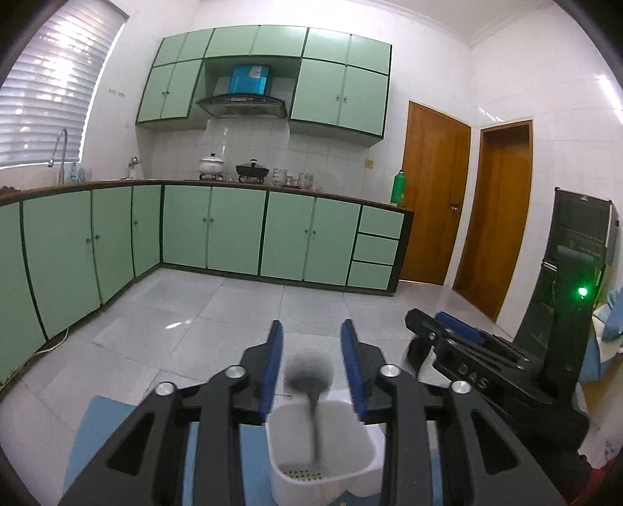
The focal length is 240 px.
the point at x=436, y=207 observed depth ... 236.3 centimetres.
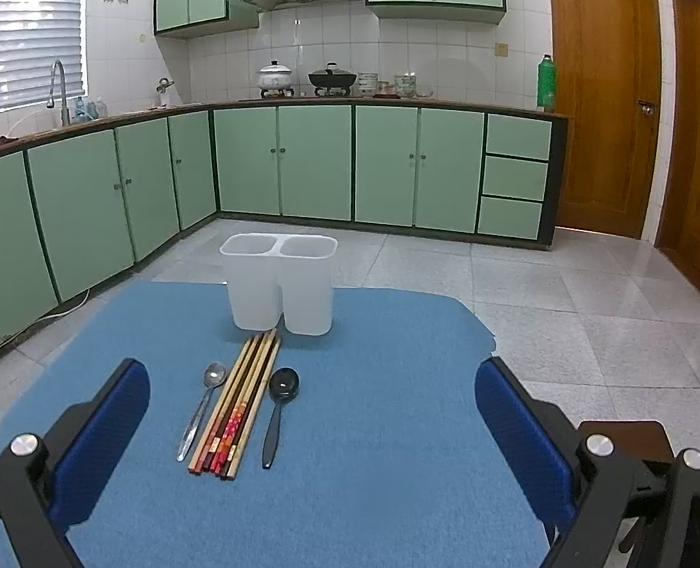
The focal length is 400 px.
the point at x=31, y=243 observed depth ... 118.9 centimetres.
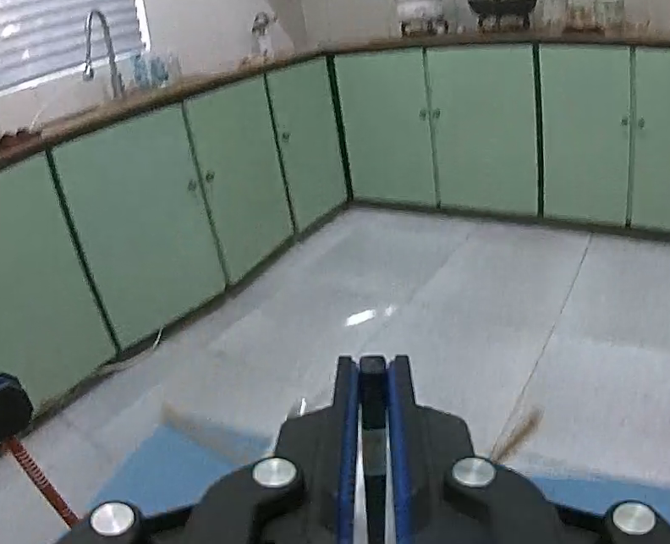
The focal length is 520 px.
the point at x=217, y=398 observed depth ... 143.4 centimetres.
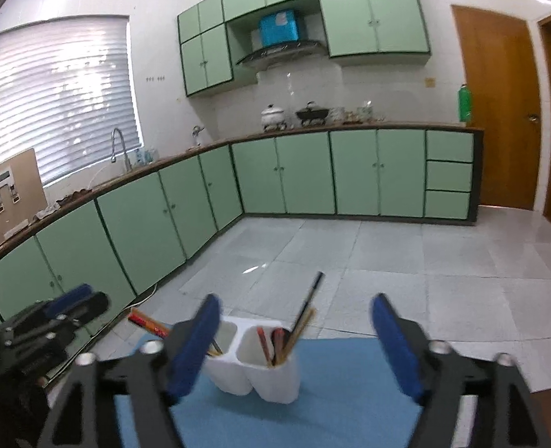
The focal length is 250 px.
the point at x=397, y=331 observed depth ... 8.5 centimetres.
